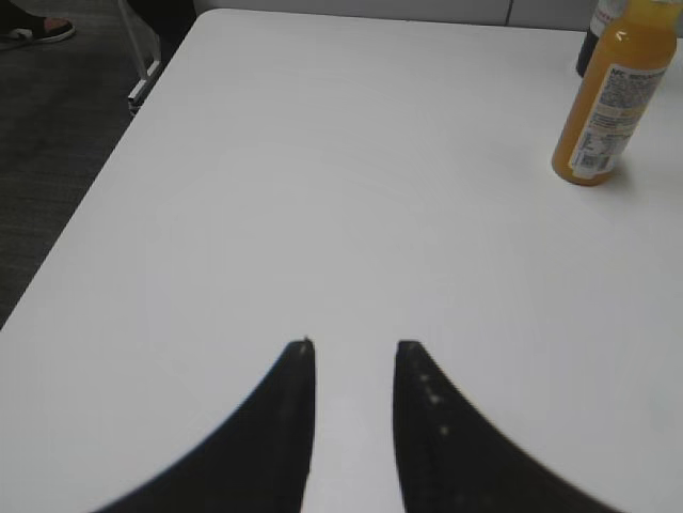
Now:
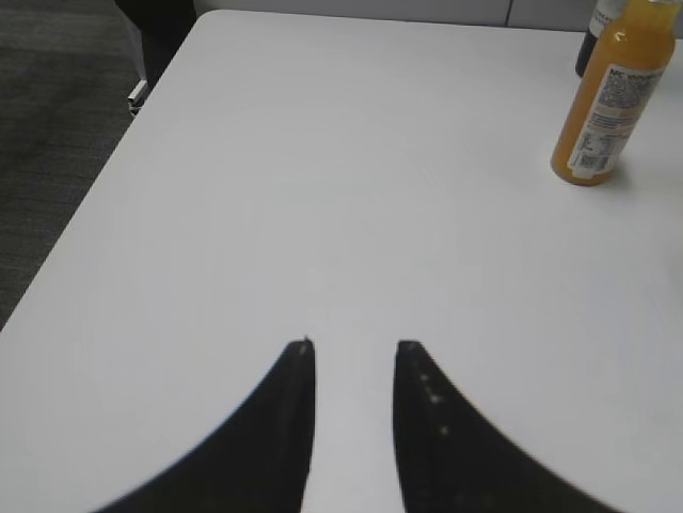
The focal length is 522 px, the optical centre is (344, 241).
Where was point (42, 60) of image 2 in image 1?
[41, 59]
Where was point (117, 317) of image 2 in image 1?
[117, 317]
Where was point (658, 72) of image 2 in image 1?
[660, 71]
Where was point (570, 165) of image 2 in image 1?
[571, 164]
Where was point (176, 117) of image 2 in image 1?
[176, 116]
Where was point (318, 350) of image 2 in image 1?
[318, 349]
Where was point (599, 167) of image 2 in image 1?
[600, 167]
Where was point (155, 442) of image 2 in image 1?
[154, 443]
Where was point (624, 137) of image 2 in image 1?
[626, 137]
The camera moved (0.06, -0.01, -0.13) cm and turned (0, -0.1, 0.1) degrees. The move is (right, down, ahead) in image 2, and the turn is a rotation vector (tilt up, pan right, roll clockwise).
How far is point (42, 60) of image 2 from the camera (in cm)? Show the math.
In image 1: (41, 59)
Lens distortion: small
With the camera's turn undone = (41, 59) rotated by (0, 0.1, -0.1) degrees = (42, 60)
Shift in x = 42 - 42 = 0 px, too small to triangulate
Depth ~ 196.7 cm
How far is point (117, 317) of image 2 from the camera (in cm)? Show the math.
In image 1: (117, 317)
Lens distortion: small
With the camera's turn undone = (117, 317) rotated by (0, 0.1, -0.1) degrees = (118, 317)
Shift in x = 118 - 117 = 1 px, too small to triangulate
Depth ~ 41.3 cm
